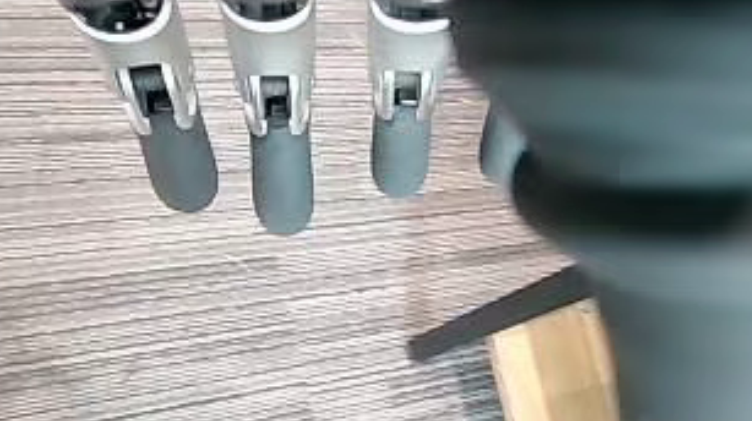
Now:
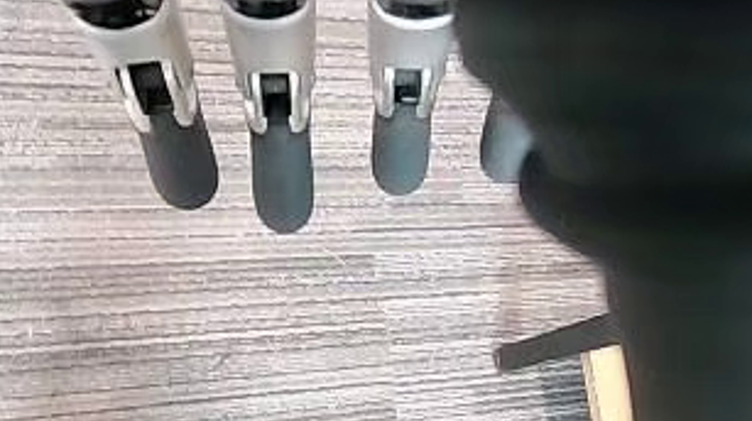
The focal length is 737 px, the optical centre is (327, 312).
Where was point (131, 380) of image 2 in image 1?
[30, 406]
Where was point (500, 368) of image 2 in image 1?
[414, 359]
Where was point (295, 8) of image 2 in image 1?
on the gripper
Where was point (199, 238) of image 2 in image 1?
[92, 253]
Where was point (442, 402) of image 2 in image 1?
[358, 398]
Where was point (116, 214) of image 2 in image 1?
out of view
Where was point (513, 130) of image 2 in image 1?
on the gripper
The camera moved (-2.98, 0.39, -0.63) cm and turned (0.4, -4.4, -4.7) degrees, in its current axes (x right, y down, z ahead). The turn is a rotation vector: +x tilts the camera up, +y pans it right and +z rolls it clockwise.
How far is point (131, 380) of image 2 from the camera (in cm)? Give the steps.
Match in image 1: (30, 406)
Lens distortion: small
Without the rotation = (30, 406) rotated by (-0.4, 4.4, 4.7) degrees = (87, 387)
Disparity in x = 87 − 131 = -44 px
Pixels from centre = 87 − 327 = -240 px
Depth = (focal length × move right − pixels from centre × move ahead) ÷ disparity = (737 × (-2.98) − (-240) × (-0.63)) ÷ (-44) = (-2196.26 − 151.2) ÷ (-44) = -2347.46 ÷ (-44) = 53.4 cm
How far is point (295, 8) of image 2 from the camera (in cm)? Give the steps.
Match in image 1: it moves with the camera, so can't triangulate
Depth ≈ 13.0 cm
